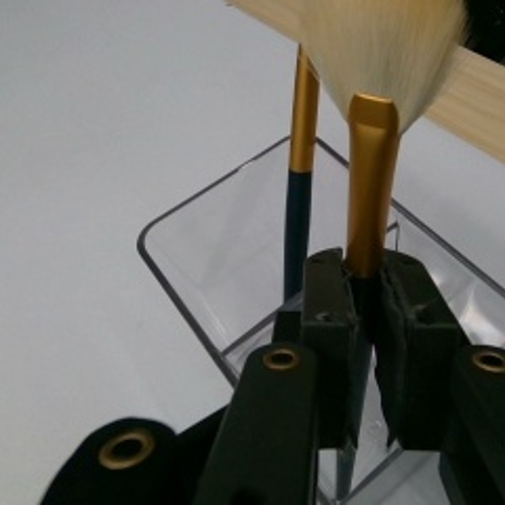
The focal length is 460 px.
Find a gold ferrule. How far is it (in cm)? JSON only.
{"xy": [373, 110], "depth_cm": 8.3}
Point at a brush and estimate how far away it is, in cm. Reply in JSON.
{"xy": [306, 102], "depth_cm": 11.8}
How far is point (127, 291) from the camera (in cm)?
23.6
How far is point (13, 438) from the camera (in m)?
0.201
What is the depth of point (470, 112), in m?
0.314
